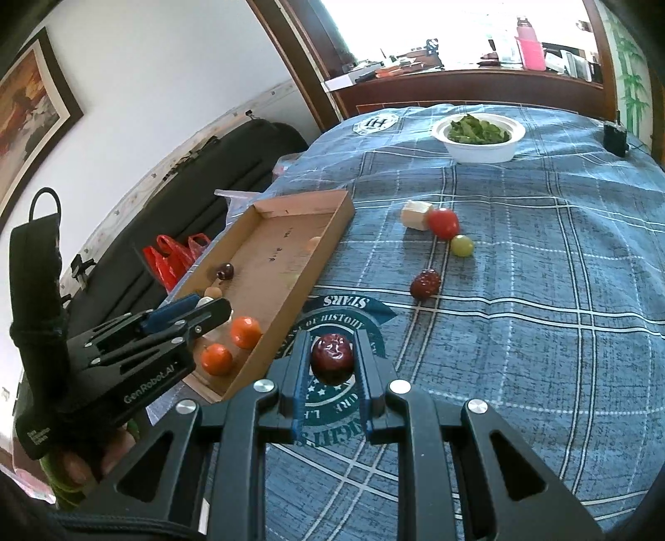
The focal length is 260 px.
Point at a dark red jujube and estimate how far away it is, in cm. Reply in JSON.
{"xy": [333, 359], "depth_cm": 10.2}
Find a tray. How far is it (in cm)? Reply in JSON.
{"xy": [328, 233], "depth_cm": 29.0}
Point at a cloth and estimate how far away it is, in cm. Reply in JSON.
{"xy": [540, 291], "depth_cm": 16.2}
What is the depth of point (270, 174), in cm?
118.9
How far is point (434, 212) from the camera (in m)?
0.243
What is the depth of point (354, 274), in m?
0.271
